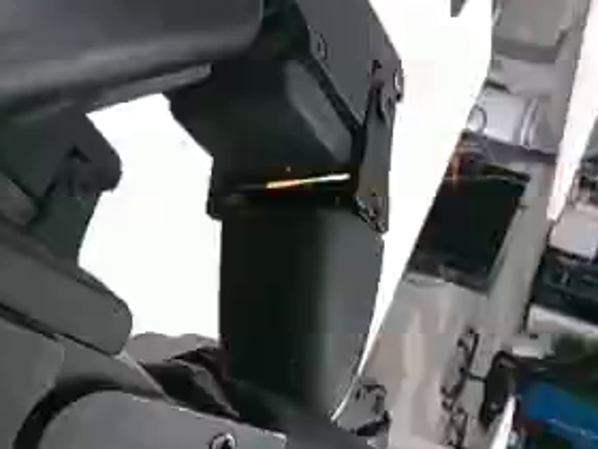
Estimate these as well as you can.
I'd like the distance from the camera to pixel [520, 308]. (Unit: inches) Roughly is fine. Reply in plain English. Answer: The camera sees pixel [520, 308] at a depth of 182 inches.
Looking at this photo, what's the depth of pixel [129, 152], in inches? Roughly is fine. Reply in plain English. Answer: The estimated depth of pixel [129, 152] from the camera is 13 inches.
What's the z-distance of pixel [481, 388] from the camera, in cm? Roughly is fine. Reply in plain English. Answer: In camera coordinates, pixel [481, 388] has a depth of 424 centimeters.
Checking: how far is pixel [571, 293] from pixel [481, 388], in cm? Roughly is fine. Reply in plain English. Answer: The estimated distance from pixel [481, 388] to pixel [571, 293] is 78 centimeters.
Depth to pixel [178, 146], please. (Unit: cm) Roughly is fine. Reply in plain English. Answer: Pixel [178, 146] appears at a camera distance of 35 centimeters.
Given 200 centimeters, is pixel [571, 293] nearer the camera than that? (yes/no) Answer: No
